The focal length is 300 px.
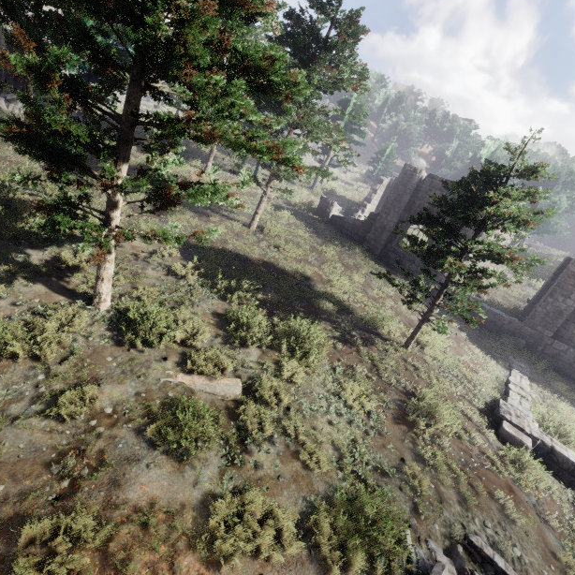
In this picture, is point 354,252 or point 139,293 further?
point 354,252

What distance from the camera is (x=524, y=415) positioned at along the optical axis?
1080 cm

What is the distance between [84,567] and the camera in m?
3.77

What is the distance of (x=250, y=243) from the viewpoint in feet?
49.8

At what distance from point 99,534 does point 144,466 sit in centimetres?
110

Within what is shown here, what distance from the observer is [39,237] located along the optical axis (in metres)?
9.21

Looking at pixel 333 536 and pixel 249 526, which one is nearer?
pixel 249 526

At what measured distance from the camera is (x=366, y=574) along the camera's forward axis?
521 centimetres

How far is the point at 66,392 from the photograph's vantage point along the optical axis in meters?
5.48

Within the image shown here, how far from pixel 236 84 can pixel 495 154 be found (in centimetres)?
5854

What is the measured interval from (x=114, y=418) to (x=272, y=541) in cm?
344

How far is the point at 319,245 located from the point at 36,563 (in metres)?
16.8

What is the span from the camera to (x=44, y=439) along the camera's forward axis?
4.88 m

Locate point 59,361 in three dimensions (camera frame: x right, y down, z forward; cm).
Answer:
(-473, 153, 620)

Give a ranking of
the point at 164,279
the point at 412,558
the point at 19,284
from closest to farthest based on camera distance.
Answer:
the point at 412,558
the point at 19,284
the point at 164,279

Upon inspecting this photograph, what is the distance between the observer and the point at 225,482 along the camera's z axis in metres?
5.33

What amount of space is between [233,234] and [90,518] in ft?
41.7

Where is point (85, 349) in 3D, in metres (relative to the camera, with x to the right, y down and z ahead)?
(-4.48, 1.38, 6.64)

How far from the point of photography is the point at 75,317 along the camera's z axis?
7185 millimetres

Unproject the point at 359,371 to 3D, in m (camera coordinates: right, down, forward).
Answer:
(2.33, 2.73, 9.71)

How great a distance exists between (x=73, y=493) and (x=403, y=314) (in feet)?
45.3

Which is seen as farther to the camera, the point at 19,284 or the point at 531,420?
the point at 531,420

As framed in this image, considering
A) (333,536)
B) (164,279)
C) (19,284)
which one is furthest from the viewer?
(164,279)
